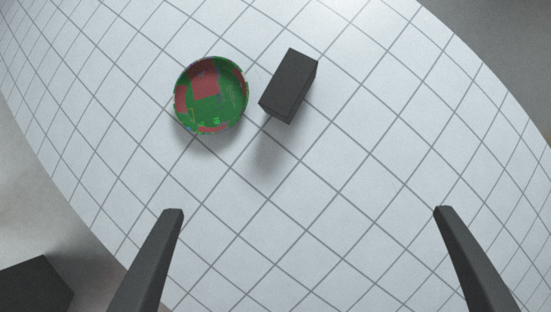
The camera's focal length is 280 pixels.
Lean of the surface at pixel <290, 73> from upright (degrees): 90°
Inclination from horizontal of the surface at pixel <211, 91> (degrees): 0°
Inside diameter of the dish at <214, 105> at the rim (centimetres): 9 centimetres
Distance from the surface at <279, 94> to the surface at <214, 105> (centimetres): 10 centimetres
